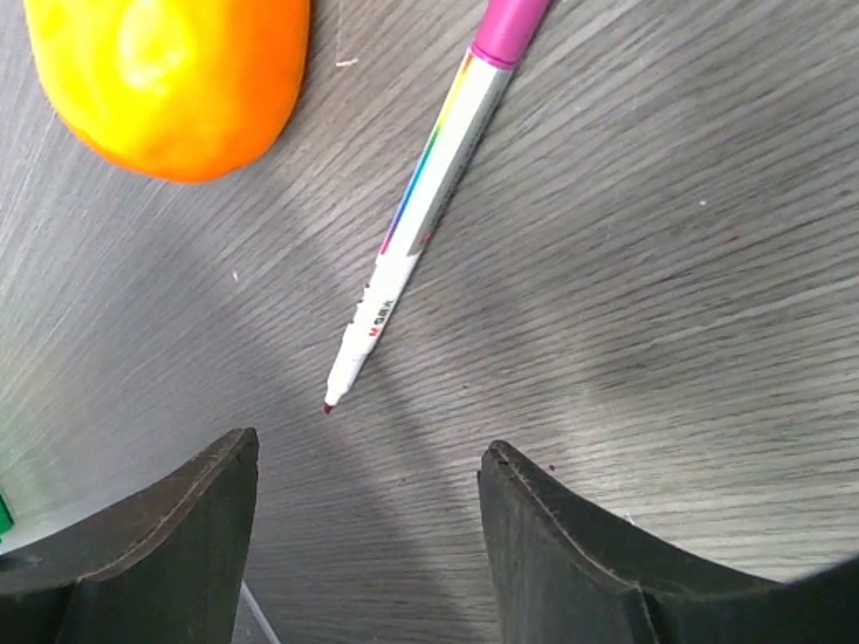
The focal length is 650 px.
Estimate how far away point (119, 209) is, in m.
0.29
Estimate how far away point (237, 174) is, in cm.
22.2
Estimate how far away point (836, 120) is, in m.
0.11
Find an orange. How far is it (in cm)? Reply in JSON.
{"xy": [171, 70], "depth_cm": 15.1}
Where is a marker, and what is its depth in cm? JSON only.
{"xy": [505, 50], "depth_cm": 13.5}
